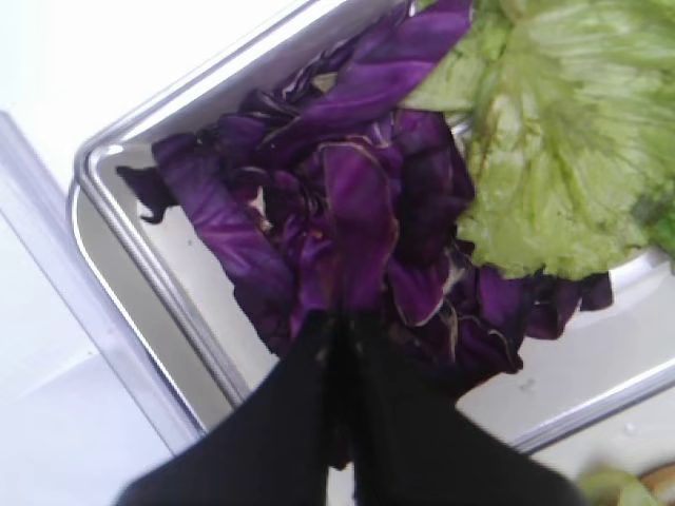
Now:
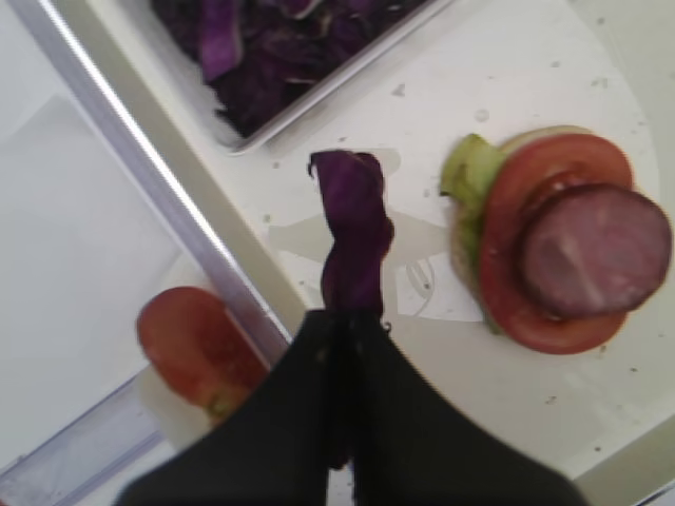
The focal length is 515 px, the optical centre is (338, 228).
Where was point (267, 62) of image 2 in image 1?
hidden
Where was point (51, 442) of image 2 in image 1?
out of view
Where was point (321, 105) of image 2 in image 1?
hidden
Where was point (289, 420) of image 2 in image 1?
on the gripper
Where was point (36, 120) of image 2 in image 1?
[83, 370]
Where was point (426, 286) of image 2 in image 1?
out of view
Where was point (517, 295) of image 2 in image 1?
out of view
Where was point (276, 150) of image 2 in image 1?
hidden
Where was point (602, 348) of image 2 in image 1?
out of view
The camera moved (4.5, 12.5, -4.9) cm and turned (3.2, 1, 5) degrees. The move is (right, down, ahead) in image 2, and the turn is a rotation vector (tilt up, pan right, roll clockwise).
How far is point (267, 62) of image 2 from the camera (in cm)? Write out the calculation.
Same point in image 1: hidden, so can't triangulate
Estimated depth ≈ 21.3 cm
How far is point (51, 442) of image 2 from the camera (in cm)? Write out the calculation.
Same point in image 1: out of view, so can't triangulate
Estimated depth ≈ 26.4 cm
